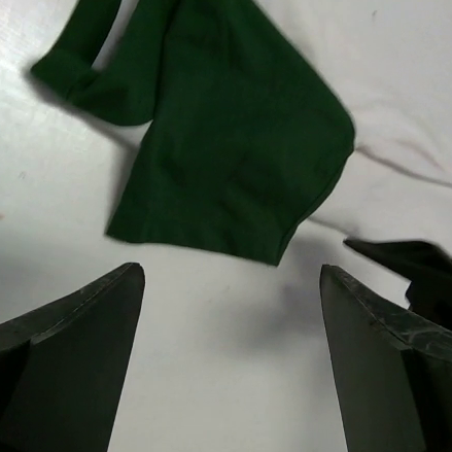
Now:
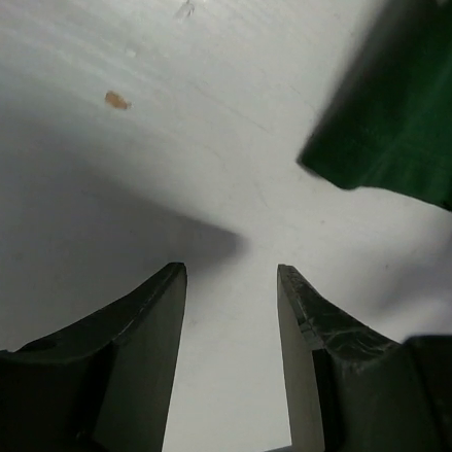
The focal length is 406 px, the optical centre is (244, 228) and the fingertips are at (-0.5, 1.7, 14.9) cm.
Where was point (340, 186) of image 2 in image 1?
[131, 242]
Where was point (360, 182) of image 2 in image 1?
[144, 239]
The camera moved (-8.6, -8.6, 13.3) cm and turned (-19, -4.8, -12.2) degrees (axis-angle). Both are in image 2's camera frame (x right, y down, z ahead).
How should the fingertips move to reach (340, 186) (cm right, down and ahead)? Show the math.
Match in image 1: (131, 242)
Lens distortion: small
Without the rotation = (131, 242) rotated by (19, 4.8, 12.2) degrees = (176, 84)
Disparity in x = 176 - 340 = -164 px
Pixels from centre = 176 - 244 = -68 px
Depth = (focal length * move right - pixels from centre * move ahead) / disparity = (406 * (-8.6) - (-68) * 13.3) / (-164) = (-3491.6 - (-904.4)) / (-164) = -2587.2 / (-164) = 15.8 cm
Right of the camera = (x - centre x) * depth / focal length = (340 - 244) * 15.8 / 406 = 3.7 cm
Down from the camera = (y - centre y) * depth / focal length = (186 - 228) * 15.8 / 406 = -1.6 cm
Offset = (right, down, depth) - fingertips = (3.7, -1.6, 15.8) - (-0.5, 1.7, 14.9) = (4.2, -3.3, 0.9) cm
If I closed now, would that point be between the fingertips? no
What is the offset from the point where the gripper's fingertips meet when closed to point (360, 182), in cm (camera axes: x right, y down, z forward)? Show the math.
Match in image 1: (144, 239)
Lens distortion: small
Without the rotation = (144, 239) rotated by (19, 4.8, 12.2) degrees = (190, 83)
Disparity in x = 190 - 360 = -170 px
Pixels from centre = 190 - 244 = -54 px
Depth = (focal length * move right - pixels from centre * move ahead) / disparity = (406 * (-8.6) - (-54) * 13.3) / (-170) = (-3491.6 - (-718.2)) / (-170) = -2773.4 / (-170) = 16.3 cm
Right of the camera = (x - centre x) * depth / focal length = (360 - 244) * 16.3 / 406 = 4.7 cm
Down from the camera = (y - centre y) * depth / focal length = (182 - 228) * 16.3 / 406 = -1.8 cm
Offset = (right, down, depth) - fingertips = (4.7, -1.8, 16.3) - (-0.5, 1.7, 14.9) = (5.2, -3.5, 1.4) cm
If I closed now, would that point be between the fingertips? no
